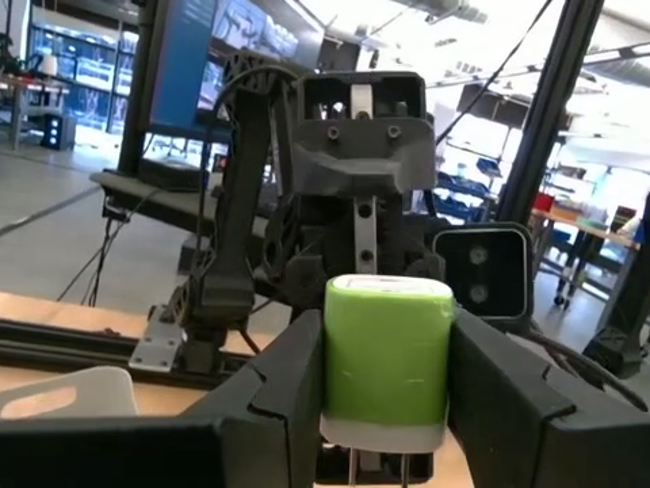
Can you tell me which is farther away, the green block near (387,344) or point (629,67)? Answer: point (629,67)
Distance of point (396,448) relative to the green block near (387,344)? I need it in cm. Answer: around 2.2 cm
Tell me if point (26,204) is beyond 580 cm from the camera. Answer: no
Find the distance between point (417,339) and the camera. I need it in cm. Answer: around 8.9 cm
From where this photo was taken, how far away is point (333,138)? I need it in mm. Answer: around 179 mm
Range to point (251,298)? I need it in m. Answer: around 0.546 m
